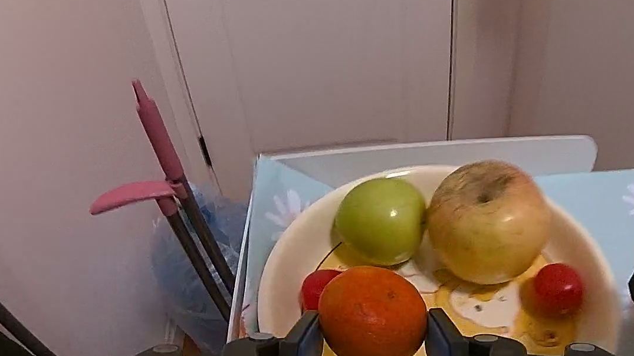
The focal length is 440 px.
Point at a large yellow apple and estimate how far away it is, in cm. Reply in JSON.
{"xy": [487, 215], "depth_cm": 22.7}
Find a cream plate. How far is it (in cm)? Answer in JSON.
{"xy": [307, 244], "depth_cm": 27.2}
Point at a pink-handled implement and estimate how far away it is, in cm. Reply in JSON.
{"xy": [150, 116], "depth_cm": 37.1}
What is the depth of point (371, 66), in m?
1.168
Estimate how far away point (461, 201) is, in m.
0.238
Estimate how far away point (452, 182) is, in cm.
25.1
